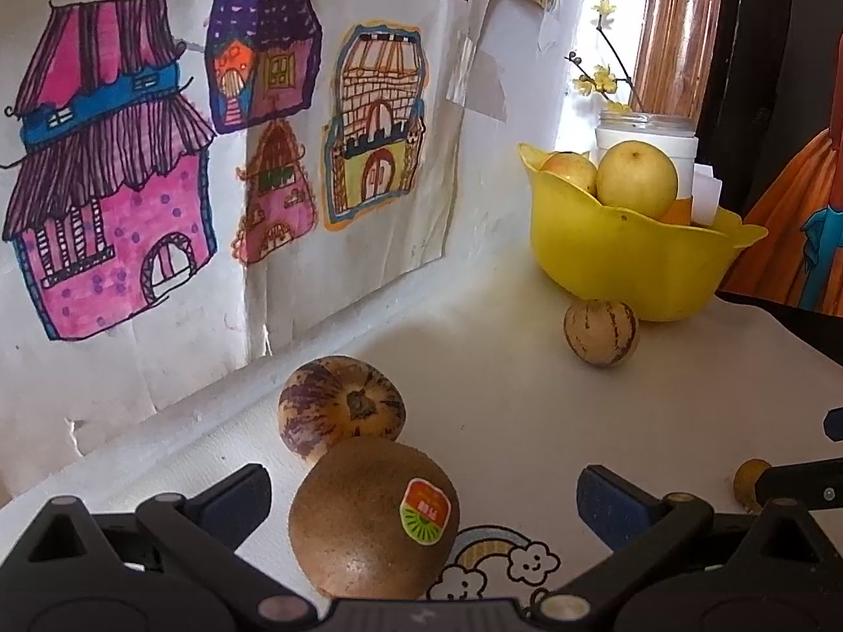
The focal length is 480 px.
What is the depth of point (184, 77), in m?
0.128
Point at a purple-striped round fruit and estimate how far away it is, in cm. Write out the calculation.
Location: (340, 405)
Edges: (277, 424), (395, 386)
Apparent size = sqrt((395 - 277)^2 + (424 - 386)^2) = 124 px
Real size: about 5.2 cm
Distance from the camera = focal length * real size / apparent size = 480 * 5.2 / 124 = 20.1 cm
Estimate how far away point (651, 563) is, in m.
0.068
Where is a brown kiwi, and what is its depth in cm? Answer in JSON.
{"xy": [373, 518], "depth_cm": 13.8}
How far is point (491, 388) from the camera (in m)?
0.273
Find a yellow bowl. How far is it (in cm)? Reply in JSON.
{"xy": [626, 260], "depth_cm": 31.2}
